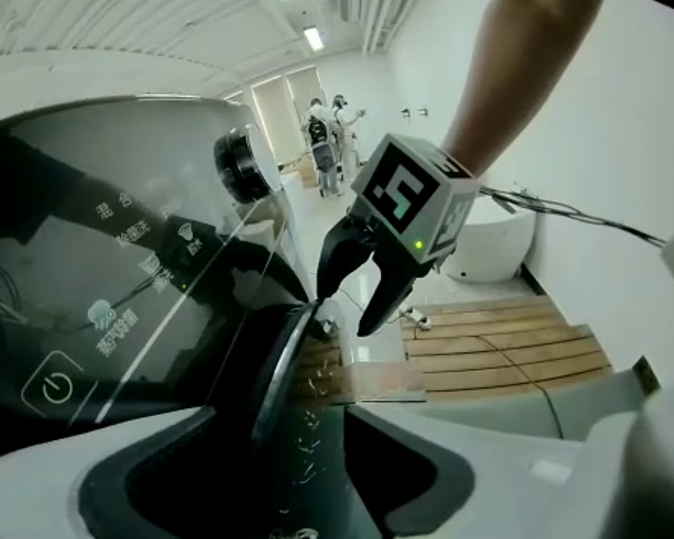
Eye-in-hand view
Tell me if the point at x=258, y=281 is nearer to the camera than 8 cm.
No.
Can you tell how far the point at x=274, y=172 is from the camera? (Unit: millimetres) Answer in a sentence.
The range from the camera to the point at x=274, y=172 is 196 mm.
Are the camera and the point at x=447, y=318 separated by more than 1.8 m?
No.
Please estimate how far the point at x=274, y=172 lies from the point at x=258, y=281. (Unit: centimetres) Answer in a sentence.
Taking depth into account, the point at x=274, y=172 and the point at x=258, y=281 are 10.4 cm apart.
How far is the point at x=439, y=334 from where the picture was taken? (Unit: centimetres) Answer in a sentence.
From the viewpoint of this photo, the point at x=439, y=334 is 115.5 cm away.
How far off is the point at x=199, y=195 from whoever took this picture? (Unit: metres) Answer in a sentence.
The distance from the camera to the point at x=199, y=195 is 0.109 m.
